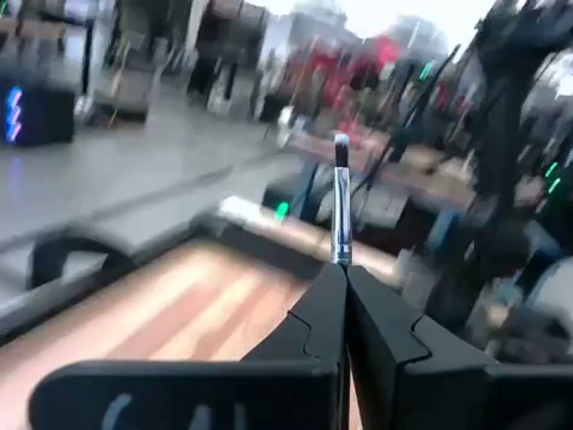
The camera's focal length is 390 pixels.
In the actual world, point [416, 339] is how far from point [67, 56]?
=> about 15.8 ft
Please identify which of point [67, 56] and point [17, 84] is nearest the camera.
=> point [17, 84]
From the camera's point of view, which is nearer: point [416, 339] or point [258, 139]?
=> point [416, 339]
What's the distance from my viewpoint to point [11, 325]?
=> about 1.1 ft
Distance, point [11, 325] to point [258, 139]?
=> about 16.3 ft
How far is point [17, 84] located from point [248, 32]?
=> about 9.2 ft
I'd like the distance from the camera to point [153, 140].
=> about 13.5 ft
